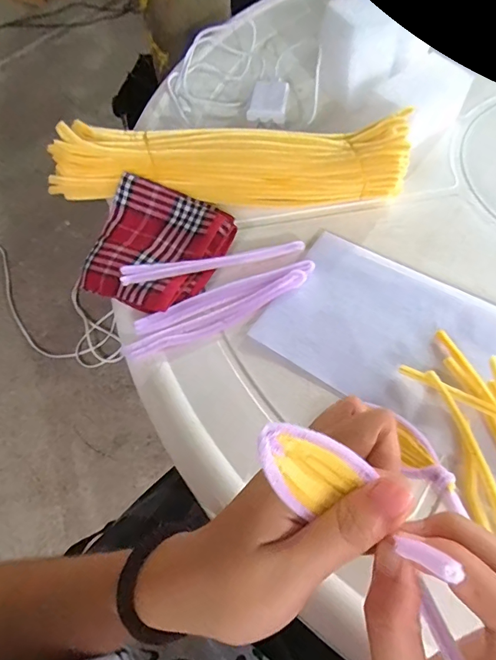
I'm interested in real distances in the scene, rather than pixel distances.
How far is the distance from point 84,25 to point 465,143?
187.5 centimetres

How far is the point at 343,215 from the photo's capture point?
379mm

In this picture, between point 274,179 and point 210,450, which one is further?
point 274,179

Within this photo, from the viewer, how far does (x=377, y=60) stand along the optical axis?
40.5cm

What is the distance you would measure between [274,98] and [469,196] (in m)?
0.21

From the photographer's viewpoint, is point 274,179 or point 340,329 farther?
point 274,179

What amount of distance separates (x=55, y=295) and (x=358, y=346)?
110.3 centimetres

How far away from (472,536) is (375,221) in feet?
0.90

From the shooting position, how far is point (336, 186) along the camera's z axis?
36.7cm

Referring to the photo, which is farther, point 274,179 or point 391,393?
point 274,179

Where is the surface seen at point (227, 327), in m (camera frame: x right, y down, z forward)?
(-0.016, -0.002, 0.334)

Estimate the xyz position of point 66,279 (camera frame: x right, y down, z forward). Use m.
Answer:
(-0.512, -0.142, 1.225)

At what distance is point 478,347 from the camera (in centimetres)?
30.9

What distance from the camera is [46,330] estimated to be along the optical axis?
1188mm

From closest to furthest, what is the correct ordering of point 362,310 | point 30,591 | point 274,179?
1. point 30,591
2. point 362,310
3. point 274,179

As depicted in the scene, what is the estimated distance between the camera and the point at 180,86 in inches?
18.29

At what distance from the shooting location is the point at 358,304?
1.105 ft

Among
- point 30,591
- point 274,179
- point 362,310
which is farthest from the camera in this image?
point 274,179

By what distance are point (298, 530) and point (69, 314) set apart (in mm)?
1151

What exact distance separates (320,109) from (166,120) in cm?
16.2

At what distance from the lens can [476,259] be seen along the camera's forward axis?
35.3 centimetres

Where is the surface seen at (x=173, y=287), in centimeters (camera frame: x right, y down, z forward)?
(-5.7, -3.3, 33.6)

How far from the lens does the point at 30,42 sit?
1.70 meters
